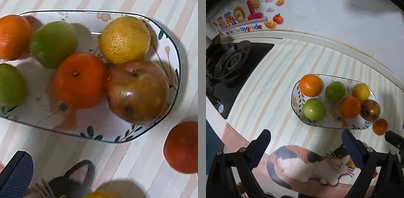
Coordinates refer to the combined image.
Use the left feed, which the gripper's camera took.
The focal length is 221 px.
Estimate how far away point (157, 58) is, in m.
0.260
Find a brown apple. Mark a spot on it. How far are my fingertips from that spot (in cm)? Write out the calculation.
Where the fingertips would meet: at (116, 154), depth ≈ 12.9 cm
Brown apple: at (138, 90), depth ≈ 19.2 cm
Ahead = object depth − fingertip depth = 19.2 − 12.9 = 6.3 cm
Right of the fingertips ≈ 2.0 cm
Down from the fingertips ≈ -3.9 cm
Distance = √(ahead² + right² + down²) = √(6.3² + 2.0² + (-3.9)²) = 7.7 cm
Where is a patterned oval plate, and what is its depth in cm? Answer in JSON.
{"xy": [171, 51], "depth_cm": 24.6}
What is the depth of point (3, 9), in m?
0.344
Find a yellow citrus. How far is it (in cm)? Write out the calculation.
Pixel: (125, 39)
Edges: (99, 44), (151, 35)
Size in pixels = √((151 − 99)² + (44 − 35)²) = 53 px
Physical size ≈ 5.8 cm
Distance = focal length × physical size / size in pixels = 221 × 5.8 / 53 = 24.2 cm
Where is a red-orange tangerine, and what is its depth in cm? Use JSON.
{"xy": [189, 146], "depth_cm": 19.8}
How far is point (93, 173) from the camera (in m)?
0.254
